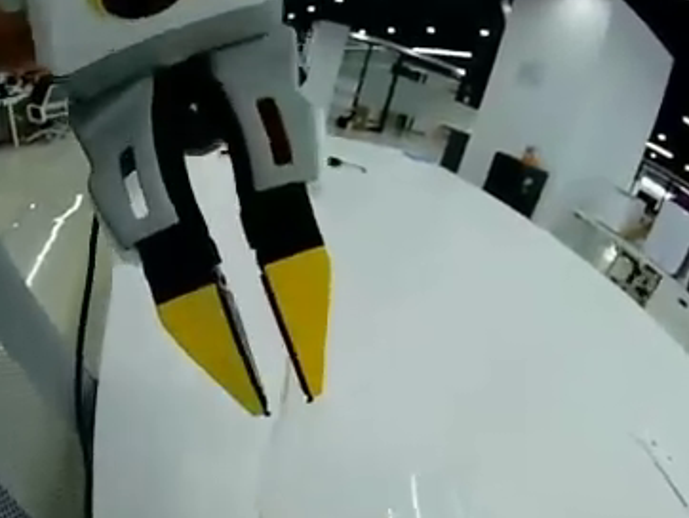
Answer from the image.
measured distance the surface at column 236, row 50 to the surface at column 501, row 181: 253.4 cm.
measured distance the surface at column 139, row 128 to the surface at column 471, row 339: 43.9 cm.
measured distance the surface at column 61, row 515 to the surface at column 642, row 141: 317.2 cm.
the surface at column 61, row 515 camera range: 17.4 cm.
